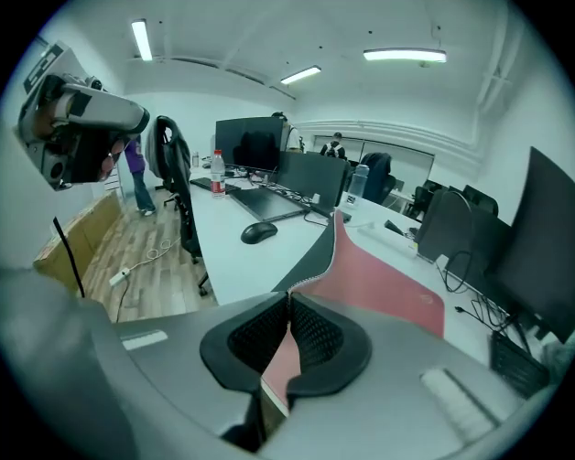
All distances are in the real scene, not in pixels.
measured distance point column 164, row 243 to point column 160, row 217 ... 0.80m.
shallower of point column 160, row 217 and point column 364, row 115 ... Point column 160, row 217.
nearest to cam (point column 167, row 248|point column 360, row 120) ... Point column 167, row 248.
point column 329, row 194 depth ... 0.65m.
point column 164, row 243 camera depth ... 1.25m.
Distance (point column 167, row 248, point column 360, row 120) ... 4.07m.
camera-to-point column 168, row 204 distance ... 2.10m.
